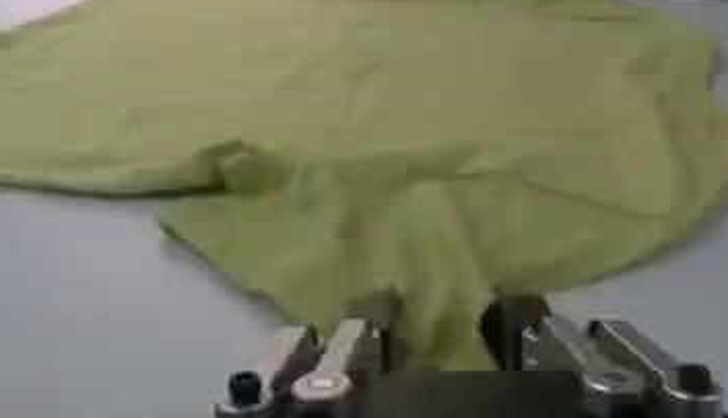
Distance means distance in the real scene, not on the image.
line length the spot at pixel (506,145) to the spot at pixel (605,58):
0.153 m
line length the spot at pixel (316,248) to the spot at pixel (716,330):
0.142 m
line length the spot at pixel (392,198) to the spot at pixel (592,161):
0.102 m
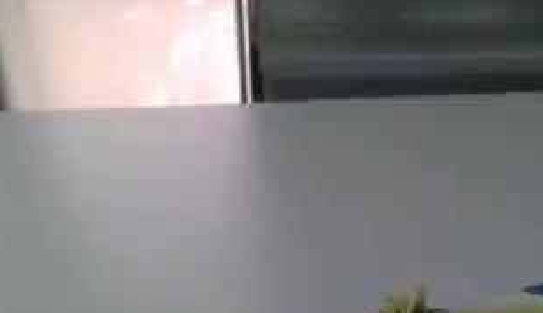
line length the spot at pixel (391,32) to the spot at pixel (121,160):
1.057 m
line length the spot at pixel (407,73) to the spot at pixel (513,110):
0.601 m
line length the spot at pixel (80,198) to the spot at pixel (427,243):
0.229 m
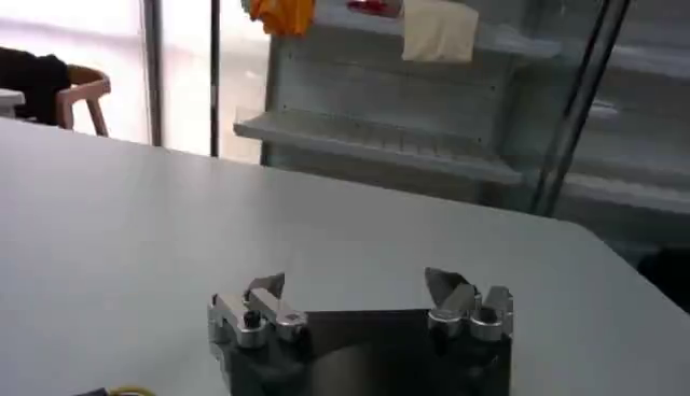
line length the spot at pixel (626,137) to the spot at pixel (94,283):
1.650 m
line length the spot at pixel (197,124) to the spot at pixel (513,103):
1.471 m
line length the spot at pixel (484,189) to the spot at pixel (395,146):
0.502 m
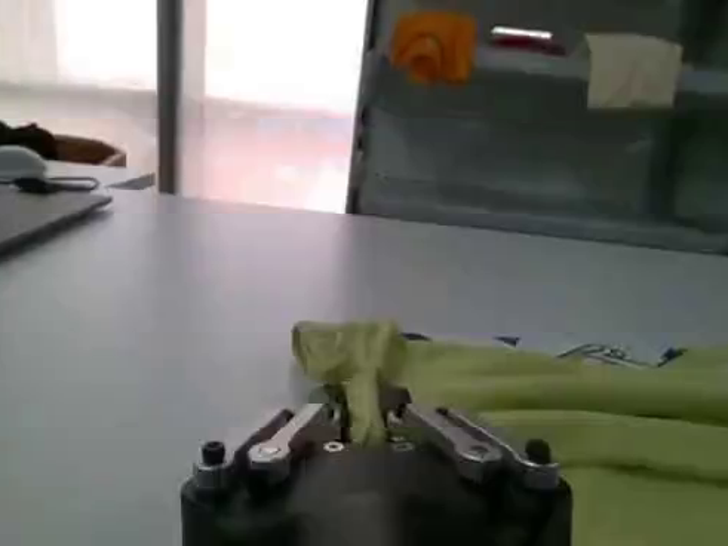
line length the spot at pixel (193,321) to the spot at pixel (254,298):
0.055 m
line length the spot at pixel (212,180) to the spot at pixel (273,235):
1.398 m
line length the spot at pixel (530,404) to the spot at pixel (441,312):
0.124 m
